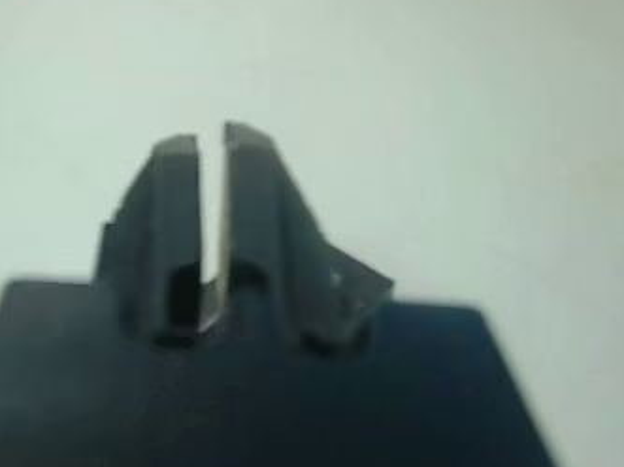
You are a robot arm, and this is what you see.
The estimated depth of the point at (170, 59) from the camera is 43.7 centimeters.
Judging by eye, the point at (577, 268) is 28.8 centimeters from the camera.
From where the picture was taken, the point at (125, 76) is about 41.2 centimeters away.
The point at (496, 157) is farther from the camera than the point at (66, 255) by 8.5 centimeters.
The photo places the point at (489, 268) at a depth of 28.4 centimeters.
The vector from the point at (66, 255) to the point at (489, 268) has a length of 20.6 centimeters.
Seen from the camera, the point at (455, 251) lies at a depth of 29.1 centimeters.
